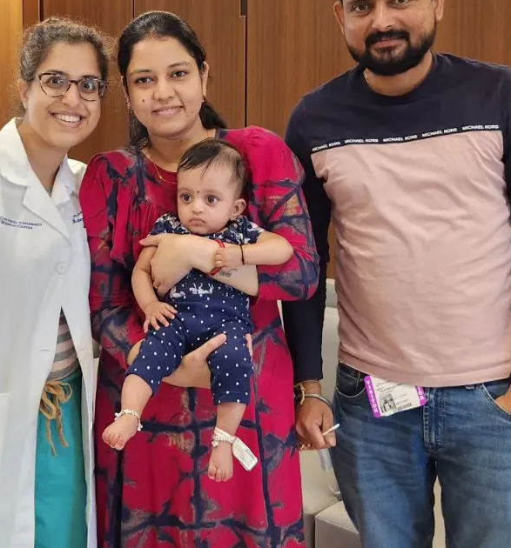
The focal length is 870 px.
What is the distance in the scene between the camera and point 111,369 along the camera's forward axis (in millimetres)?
1801

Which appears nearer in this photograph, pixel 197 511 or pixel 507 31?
pixel 197 511

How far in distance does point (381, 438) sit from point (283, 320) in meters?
0.34

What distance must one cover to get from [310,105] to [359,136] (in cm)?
15

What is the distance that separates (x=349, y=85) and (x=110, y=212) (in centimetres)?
57

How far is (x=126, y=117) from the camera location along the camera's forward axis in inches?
180

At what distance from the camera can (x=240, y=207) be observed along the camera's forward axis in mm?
1738

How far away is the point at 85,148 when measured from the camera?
16.0 feet

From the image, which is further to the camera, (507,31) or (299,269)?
(507,31)

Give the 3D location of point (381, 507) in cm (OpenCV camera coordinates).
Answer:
(27, 49, 184)

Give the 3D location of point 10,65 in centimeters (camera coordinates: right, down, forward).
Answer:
(-139, -118, 494)

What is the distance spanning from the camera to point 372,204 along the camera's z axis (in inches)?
69.5

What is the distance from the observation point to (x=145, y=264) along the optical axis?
68.0 inches

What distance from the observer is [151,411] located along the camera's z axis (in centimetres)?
177

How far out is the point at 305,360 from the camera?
1897 millimetres

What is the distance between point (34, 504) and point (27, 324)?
0.37 meters

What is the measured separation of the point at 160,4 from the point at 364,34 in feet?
9.28

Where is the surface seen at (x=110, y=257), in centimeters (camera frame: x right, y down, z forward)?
(-30, -3, 178)

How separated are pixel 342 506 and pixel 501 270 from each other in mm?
1092

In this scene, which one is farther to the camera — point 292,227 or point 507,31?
point 507,31

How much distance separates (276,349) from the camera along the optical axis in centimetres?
180
